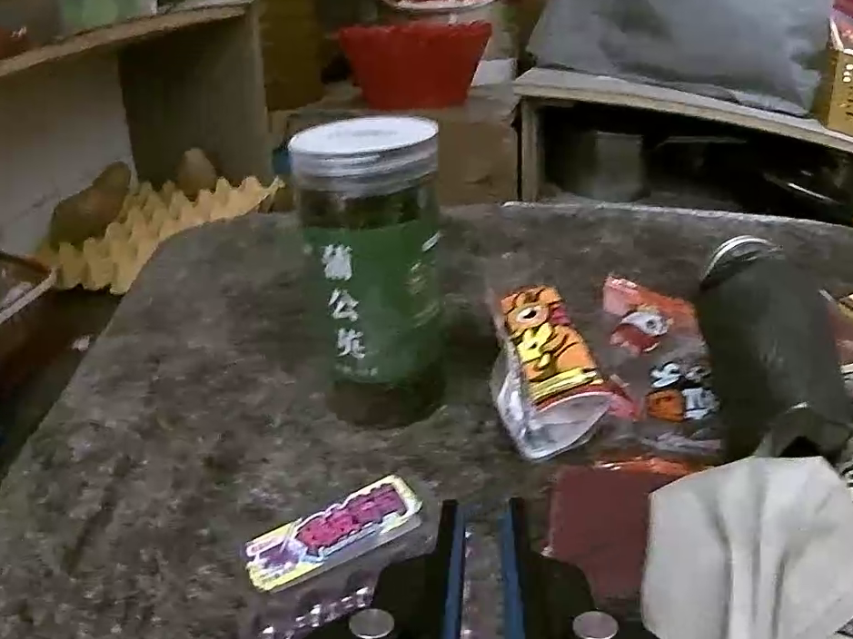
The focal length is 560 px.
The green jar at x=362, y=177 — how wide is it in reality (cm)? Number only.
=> 5.0
